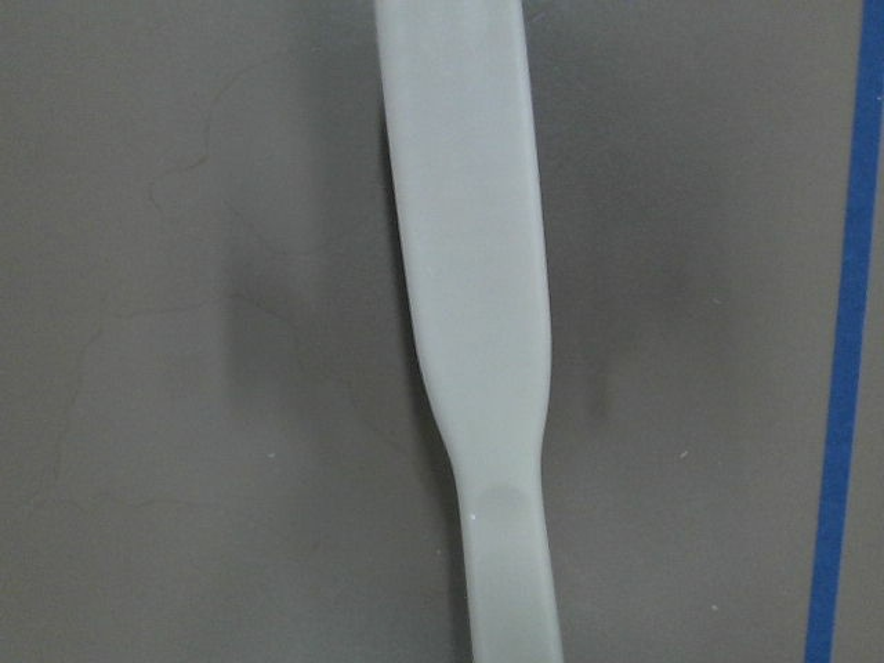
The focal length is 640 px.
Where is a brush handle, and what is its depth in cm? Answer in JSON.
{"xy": [471, 304], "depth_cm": 17.7}
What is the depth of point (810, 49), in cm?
21.9
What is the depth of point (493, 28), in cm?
16.8
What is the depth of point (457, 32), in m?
0.167
